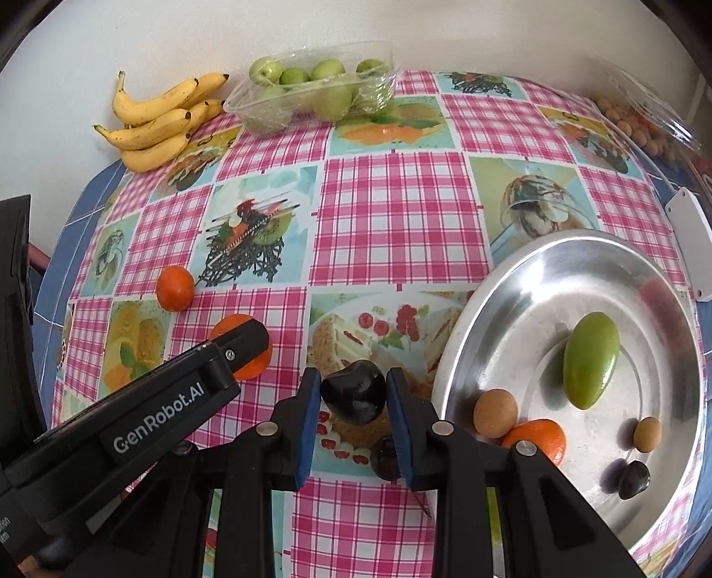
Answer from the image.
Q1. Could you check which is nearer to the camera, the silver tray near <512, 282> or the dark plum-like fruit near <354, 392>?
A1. dark plum-like fruit

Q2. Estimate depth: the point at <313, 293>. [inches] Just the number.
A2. 7.5

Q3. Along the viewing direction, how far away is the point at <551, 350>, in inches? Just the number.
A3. 5.7

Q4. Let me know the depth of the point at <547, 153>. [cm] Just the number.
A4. 20.2

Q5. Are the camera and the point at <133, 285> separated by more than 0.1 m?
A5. yes

